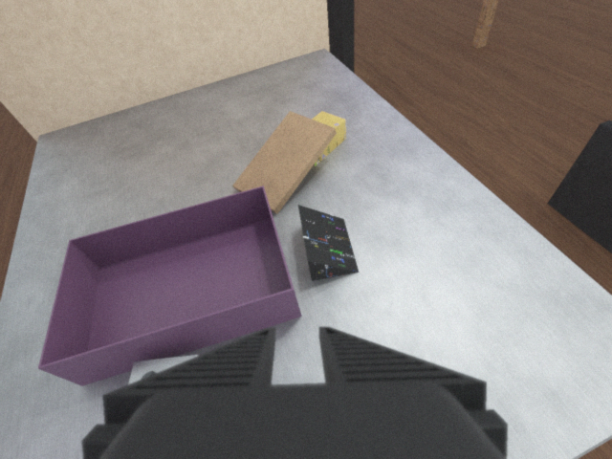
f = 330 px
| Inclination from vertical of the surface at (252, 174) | 71 degrees |
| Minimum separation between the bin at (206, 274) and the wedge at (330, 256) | 1 inch |
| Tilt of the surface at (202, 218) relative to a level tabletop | 90 degrees |
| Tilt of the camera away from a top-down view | 39 degrees |
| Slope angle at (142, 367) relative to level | 1 degree |
